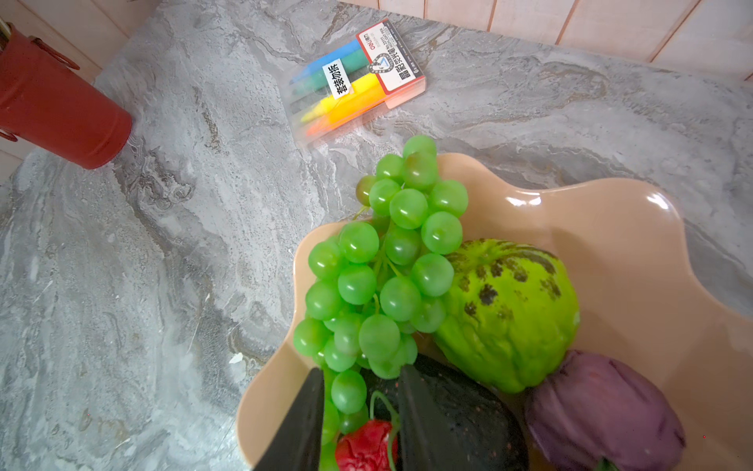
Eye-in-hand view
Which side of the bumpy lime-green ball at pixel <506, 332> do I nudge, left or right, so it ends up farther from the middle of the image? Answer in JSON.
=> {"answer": "left"}
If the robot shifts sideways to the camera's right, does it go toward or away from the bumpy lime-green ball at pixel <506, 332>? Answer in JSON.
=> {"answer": "toward"}
